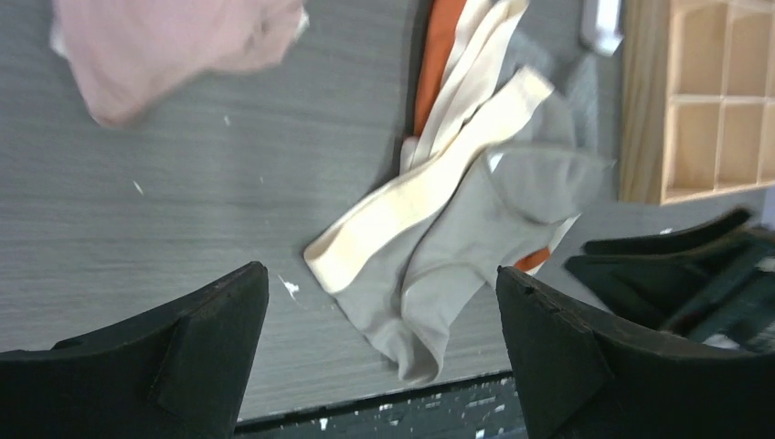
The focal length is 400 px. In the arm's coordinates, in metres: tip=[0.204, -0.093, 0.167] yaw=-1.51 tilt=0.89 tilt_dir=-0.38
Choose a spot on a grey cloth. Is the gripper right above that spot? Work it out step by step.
Grey cloth: pixel (520, 194)
Going straight down, the gripper lands at: (281, 228)
Gap right in the image ~ 0.183 m
Gap up in the image ~ 0.025 m
Image right, in the arm's axes = (cos(yaw), sin(yaw)) = (cos(-1.51), sin(-1.51)) = (0.061, -0.998)
Image up, in the arm's axes = (-sin(yaw), cos(yaw)) = (0.998, 0.061)
Move = gap right * image right + gap up * image up = 0.183 * (0.061, -0.998) + 0.025 * (0.998, 0.061) = (0.036, -0.181) m
New position = tip + move = (0.204, -0.093) + (0.036, -0.181) = (0.240, -0.274) m
Distance to move = sqrt(0.036**2 + (-0.181)**2) = 0.185 m
Lined up (within 0.02 m)? 0.185 >= 0.02, so no
